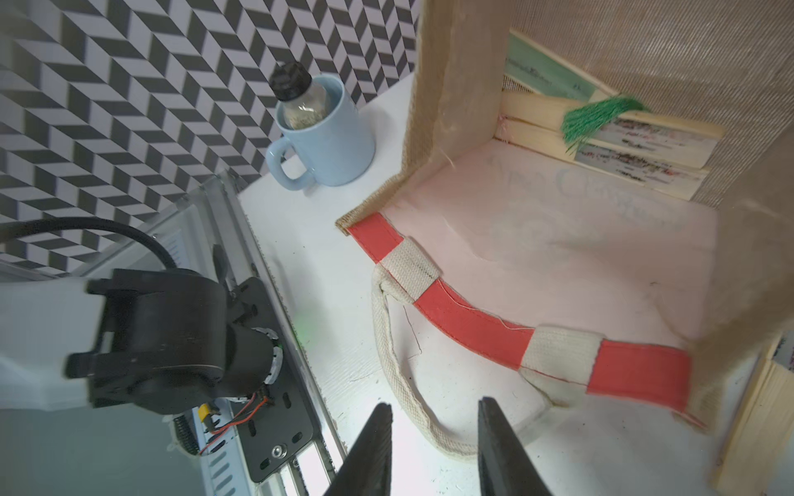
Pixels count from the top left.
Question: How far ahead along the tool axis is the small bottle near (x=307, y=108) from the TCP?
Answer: Around 29.7 cm forward.

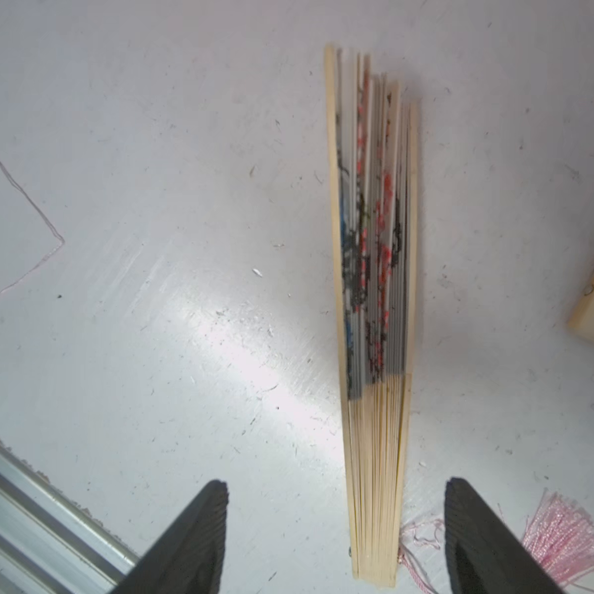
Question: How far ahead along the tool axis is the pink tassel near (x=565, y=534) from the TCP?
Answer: Around 3.5 cm forward.

